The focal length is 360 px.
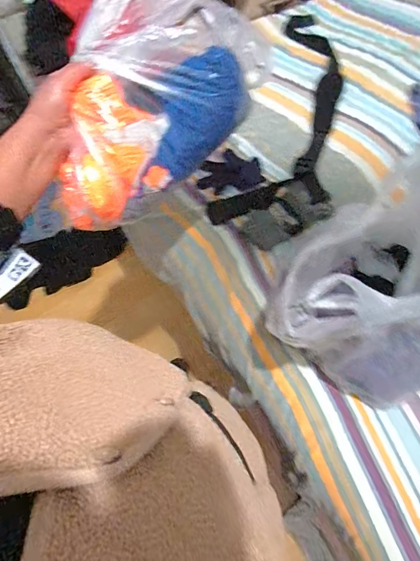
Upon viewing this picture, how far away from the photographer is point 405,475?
572 millimetres

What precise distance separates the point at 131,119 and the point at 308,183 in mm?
442

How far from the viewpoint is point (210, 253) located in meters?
0.730

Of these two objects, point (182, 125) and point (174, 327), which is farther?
point (174, 327)

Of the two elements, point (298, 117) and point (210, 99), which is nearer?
point (210, 99)

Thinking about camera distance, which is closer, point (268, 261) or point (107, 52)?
point (107, 52)

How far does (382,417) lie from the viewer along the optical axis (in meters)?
0.582

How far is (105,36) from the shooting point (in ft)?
1.415

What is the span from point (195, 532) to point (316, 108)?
91.9cm

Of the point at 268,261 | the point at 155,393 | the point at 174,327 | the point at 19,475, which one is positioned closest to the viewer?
the point at 19,475

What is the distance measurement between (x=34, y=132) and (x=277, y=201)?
48.6 centimetres

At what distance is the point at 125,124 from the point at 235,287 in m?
0.359

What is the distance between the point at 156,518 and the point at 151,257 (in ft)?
2.114

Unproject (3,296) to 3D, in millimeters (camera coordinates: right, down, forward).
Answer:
(-241, 18, 417)

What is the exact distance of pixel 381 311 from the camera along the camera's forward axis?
17.03 inches

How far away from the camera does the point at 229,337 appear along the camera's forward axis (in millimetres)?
689

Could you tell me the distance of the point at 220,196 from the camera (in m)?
0.780

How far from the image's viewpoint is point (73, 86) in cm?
44.2

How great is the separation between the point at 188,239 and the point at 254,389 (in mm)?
327

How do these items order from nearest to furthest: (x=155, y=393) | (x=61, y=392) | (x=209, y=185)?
1. (x=61, y=392)
2. (x=155, y=393)
3. (x=209, y=185)

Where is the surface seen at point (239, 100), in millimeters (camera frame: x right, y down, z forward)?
(41, -249, 487)

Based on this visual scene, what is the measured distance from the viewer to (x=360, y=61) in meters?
0.937

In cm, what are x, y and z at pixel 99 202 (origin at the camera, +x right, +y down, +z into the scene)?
(-14.4, -10.1, 46.3)
